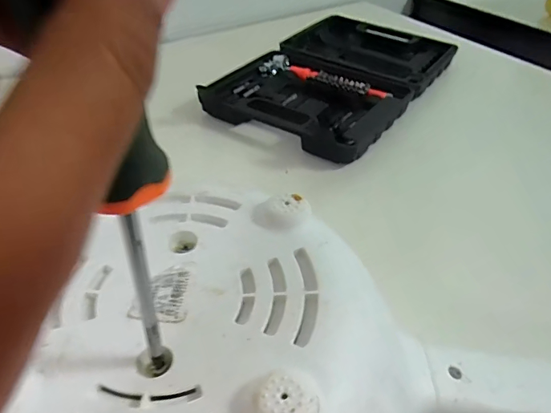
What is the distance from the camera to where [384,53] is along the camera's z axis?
674 mm

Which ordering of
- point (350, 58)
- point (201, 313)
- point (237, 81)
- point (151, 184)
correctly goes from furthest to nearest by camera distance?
point (350, 58) → point (237, 81) → point (201, 313) → point (151, 184)

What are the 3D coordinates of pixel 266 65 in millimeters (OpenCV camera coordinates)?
(-12, -192, 619)

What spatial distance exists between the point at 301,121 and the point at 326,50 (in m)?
0.24

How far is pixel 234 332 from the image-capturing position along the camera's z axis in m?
0.19

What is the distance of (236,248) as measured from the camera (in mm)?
224

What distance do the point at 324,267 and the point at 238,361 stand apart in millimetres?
60

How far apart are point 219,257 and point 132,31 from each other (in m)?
0.16

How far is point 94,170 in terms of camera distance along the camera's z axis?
0.06m

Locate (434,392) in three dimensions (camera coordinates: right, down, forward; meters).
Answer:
(0.078, 0.092, 0.225)

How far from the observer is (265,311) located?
0.20m

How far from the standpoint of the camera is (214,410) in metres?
0.16

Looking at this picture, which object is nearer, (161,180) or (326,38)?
(161,180)

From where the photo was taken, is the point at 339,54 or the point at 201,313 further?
the point at 339,54

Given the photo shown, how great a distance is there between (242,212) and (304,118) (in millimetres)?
277

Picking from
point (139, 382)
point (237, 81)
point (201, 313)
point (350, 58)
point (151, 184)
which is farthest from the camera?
point (350, 58)

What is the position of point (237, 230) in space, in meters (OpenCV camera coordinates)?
(-0.019, 0.012, 0.233)

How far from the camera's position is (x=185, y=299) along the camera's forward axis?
7.99 inches

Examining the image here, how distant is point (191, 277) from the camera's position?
21.2cm

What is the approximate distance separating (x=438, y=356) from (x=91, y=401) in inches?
6.86

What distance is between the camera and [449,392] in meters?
0.23

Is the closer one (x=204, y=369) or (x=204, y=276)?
(x=204, y=369)
